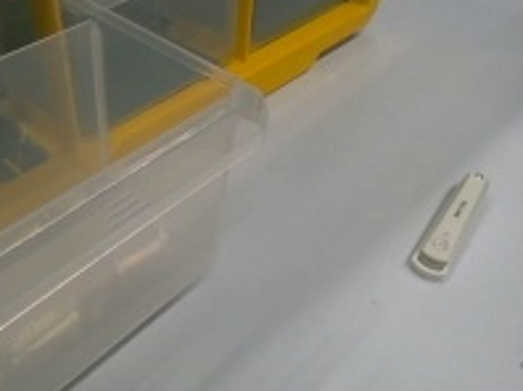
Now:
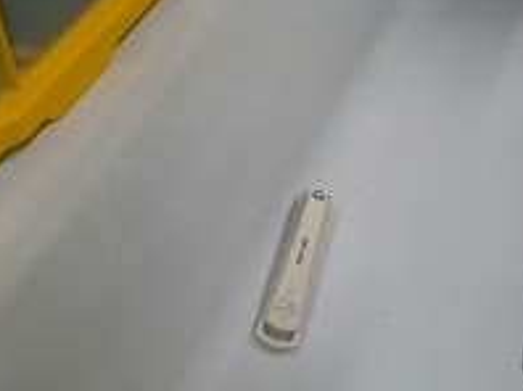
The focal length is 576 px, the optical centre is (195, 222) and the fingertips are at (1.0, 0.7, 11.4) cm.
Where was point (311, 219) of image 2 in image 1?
[471, 189]
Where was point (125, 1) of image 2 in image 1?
[331, 26]
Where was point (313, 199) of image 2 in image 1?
[474, 177]
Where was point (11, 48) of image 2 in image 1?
[252, 27]
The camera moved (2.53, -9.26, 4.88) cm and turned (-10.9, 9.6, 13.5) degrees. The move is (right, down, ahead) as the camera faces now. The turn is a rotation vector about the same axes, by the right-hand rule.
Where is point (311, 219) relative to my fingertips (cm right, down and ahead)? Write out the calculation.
Same point in image 1: (471, 189)
Lens distortion: small
Corrected for the turn = (471, 189) rotated by (10.9, -9.6, -13.5) degrees = (342, 31)
Shift in y = 31 - 219 = -188 px
Pixels from centre = 31 - 222 = -191 px
Depth = (focal length * move down - pixels from centre * move ahead) / shift = (576 * (-9.26) - (-191) * 4.88) / (-188) = (-5333.76 - (-932.08)) / (-188) = -4401.68 / (-188) = 23.4 cm
Right of the camera = (x - centre x) * depth / focal length = (311 - 195) * 23.4 / 576 = 4.7 cm
Down from the camera = (y - centre y) * depth / focal length = (219 - 222) * 23.4 / 576 = -0.1 cm
Offset = (right, down, depth) - fingertips = (4.7, -0.1, 23.4) - (1.0, 0.7, 11.4) = (3.7, -0.8, 12.0) cm
If I closed now, would that point be between the fingertips? no
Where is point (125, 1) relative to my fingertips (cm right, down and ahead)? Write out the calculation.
Same point in image 1: (331, 26)
Lens distortion: small
Corrected for the turn = (331, 26) rotated by (10.9, -9.6, -13.5) degrees = (174, -118)
Shift in y = -118 - 1 = -119 px
Pixels from centre = -118 - 222 = -340 px
Depth = (focal length * move down - pixels from centre * move ahead) / shift = (576 * (-9.26) - (-340) * 4.88) / (-119) = (-5333.76 - (-1659.2)) / (-119) = -3674.56 / (-119) = 30.9 cm
Right of the camera = (x - centre x) * depth / focal length = (125 - 195) * 30.9 / 576 = -3.8 cm
Down from the camera = (y - centre y) * depth / focal length = (1 - 222) * 30.9 / 576 = -11.9 cm
Offset = (right, down, depth) - fingertips = (-3.8, -11.9, 30.9) - (1.0, 0.7, 11.4) = (-4.8, -12.6, 19.5) cm
If I closed now, would that point be between the fingertips? no
